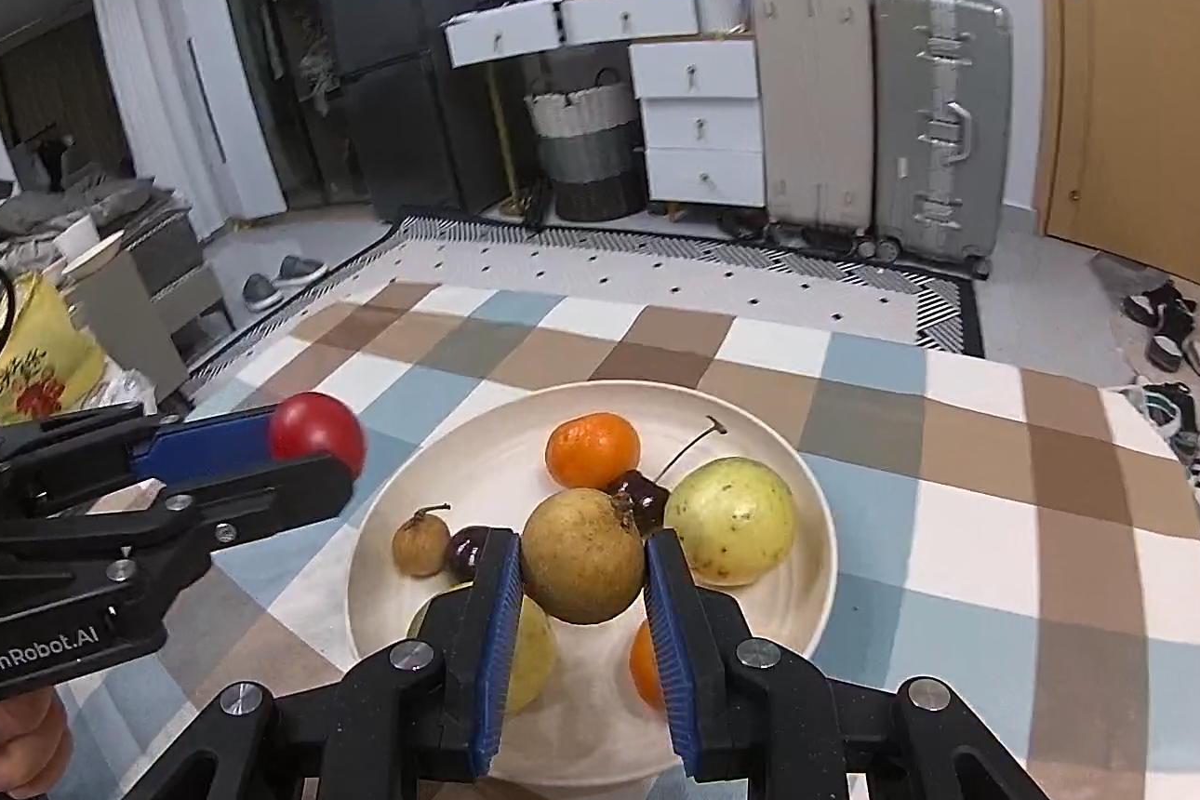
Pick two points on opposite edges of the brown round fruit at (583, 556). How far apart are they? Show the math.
True size: about 3.1 cm
Edge pixels: (578, 488), (588, 624)
Size in the image = sqrt((588 - 578)^2 + (624 - 488)^2) = 136 px
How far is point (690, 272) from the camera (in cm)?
157.5
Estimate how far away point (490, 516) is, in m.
0.277
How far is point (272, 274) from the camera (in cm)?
213.9
